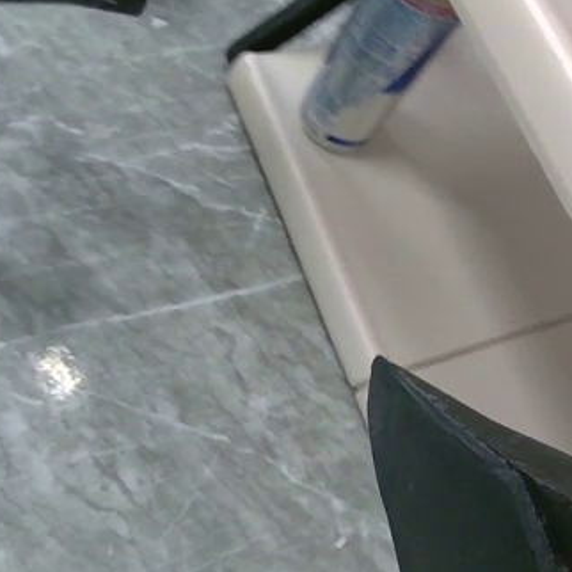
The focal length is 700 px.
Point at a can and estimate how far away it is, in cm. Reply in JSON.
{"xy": [400, 20], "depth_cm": 34.4}
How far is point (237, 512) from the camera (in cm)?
38.3
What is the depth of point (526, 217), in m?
0.457
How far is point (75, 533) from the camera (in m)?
0.366
